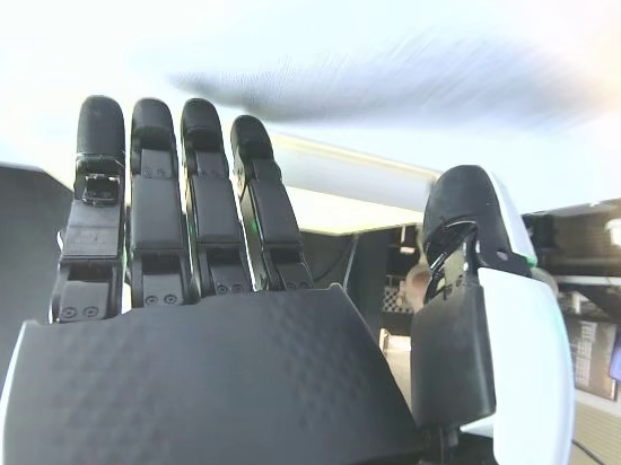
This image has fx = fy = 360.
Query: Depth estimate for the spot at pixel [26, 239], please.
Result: 487 mm
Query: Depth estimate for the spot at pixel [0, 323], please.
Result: 467 mm
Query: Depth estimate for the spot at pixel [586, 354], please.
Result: 1567 mm
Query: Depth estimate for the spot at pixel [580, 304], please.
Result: 1660 mm
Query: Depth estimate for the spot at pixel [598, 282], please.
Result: 1274 mm
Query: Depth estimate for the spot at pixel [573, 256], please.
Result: 1394 mm
